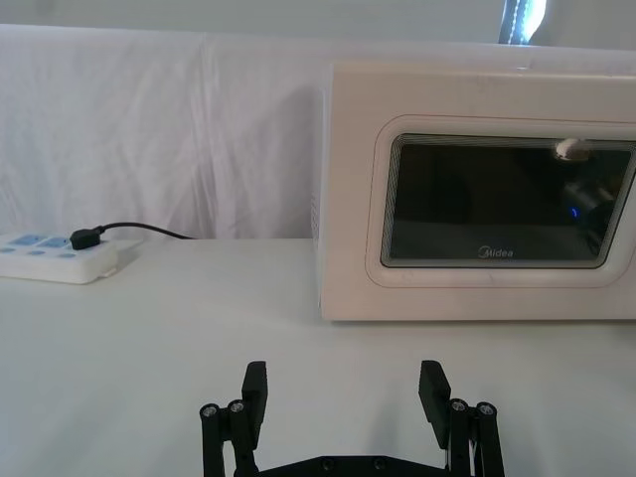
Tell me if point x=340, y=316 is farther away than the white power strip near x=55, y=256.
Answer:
No
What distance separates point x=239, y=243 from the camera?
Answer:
Around 61.3 cm
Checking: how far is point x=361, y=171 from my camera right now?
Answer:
Around 33.4 cm
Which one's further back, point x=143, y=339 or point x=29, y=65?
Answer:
Point x=29, y=65
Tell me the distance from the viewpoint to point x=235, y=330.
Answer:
Around 39.7 cm
